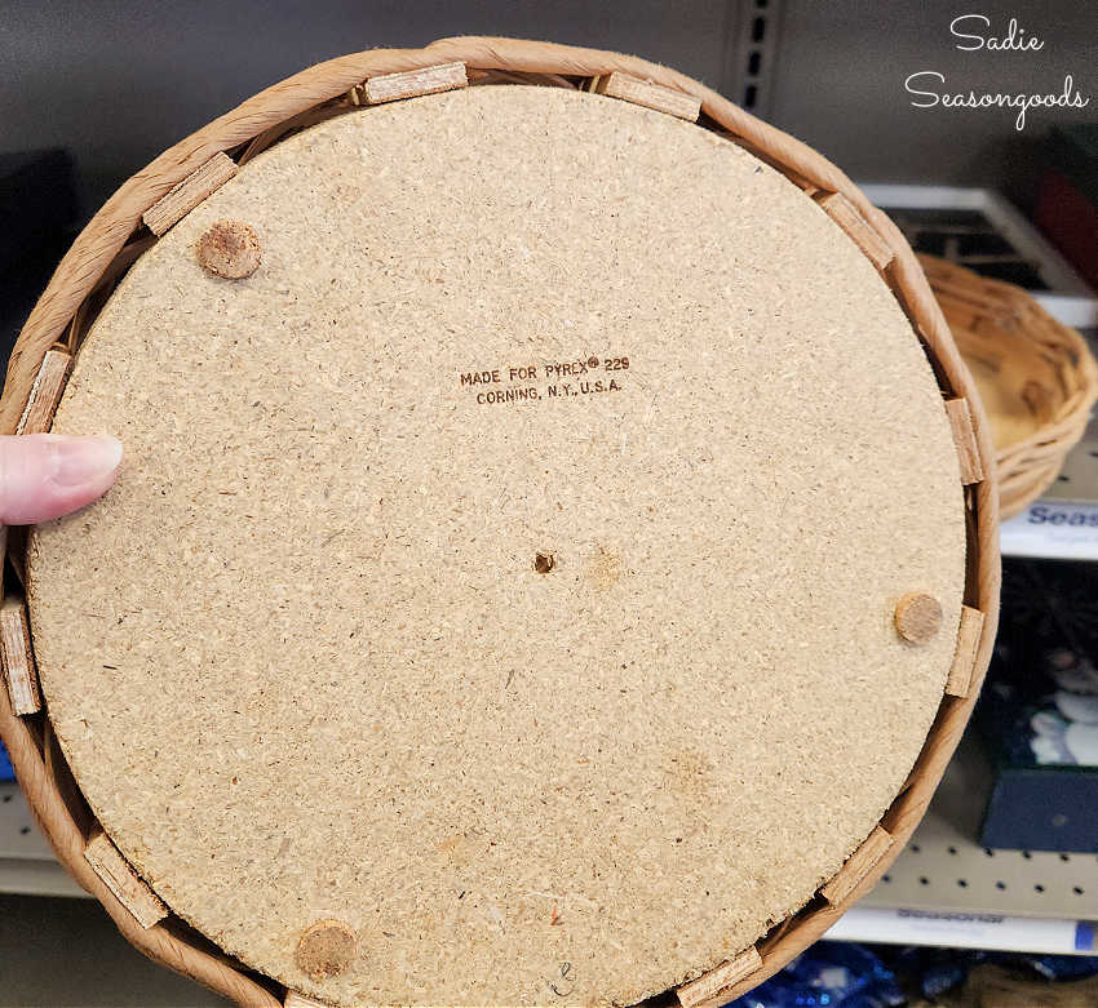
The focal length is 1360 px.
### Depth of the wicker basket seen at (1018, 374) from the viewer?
roughly 90.6cm

